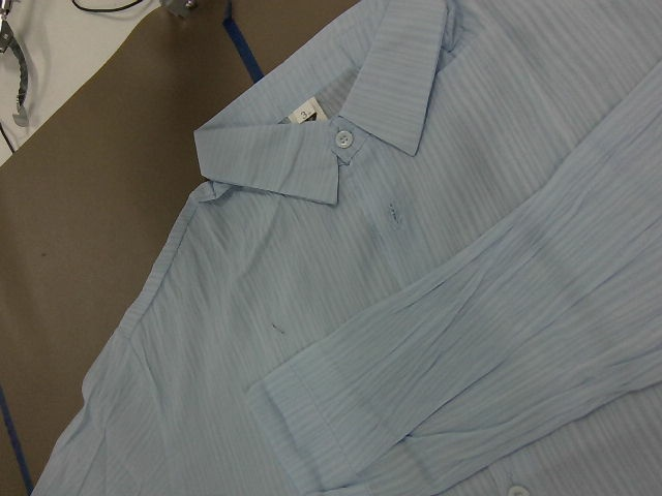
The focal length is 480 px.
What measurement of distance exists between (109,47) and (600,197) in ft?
1.893

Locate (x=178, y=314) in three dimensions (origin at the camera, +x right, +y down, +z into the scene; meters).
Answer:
(-0.127, 0.057, 0.396)

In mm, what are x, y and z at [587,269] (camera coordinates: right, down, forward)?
(149, 13, 280)

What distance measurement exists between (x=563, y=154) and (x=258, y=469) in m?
0.304

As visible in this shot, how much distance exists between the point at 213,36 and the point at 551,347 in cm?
34.7

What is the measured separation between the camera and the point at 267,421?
0.356 m

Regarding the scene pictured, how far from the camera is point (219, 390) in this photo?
0.375m

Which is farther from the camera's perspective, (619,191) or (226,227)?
(226,227)

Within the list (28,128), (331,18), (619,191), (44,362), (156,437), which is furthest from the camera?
(28,128)

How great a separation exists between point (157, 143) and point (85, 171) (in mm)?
88

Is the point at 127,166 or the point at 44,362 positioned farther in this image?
the point at 44,362

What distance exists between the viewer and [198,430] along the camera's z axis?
1.252 ft

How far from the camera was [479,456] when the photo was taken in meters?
0.296

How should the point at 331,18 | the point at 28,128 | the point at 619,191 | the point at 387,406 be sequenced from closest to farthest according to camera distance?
the point at 619,191 → the point at 387,406 → the point at 331,18 → the point at 28,128

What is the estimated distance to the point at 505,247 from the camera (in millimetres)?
298

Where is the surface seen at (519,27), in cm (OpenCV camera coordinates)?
(11.9, -13.9, 30.3)

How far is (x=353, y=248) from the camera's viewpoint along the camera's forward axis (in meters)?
0.338

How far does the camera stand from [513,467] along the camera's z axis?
0.288 metres

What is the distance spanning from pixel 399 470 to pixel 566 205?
199mm

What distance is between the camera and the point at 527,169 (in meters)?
0.297

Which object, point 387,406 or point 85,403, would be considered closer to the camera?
point 387,406

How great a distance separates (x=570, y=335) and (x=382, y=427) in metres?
0.133

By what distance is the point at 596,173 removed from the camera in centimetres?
28.0
